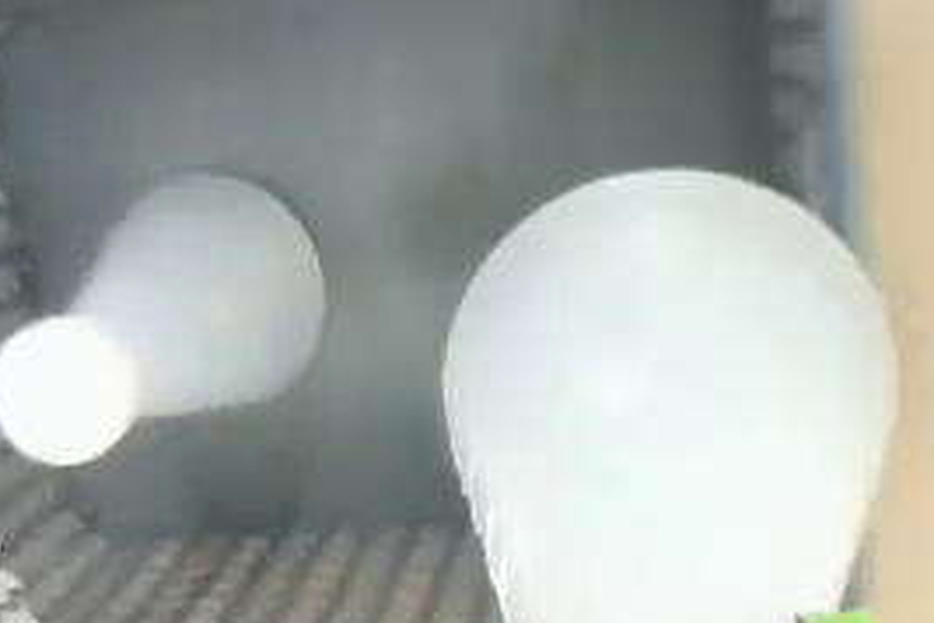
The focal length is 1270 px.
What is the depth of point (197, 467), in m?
0.473
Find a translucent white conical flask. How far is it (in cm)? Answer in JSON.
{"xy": [673, 351], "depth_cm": 17.7}
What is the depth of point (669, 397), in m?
0.170
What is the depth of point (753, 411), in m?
0.171
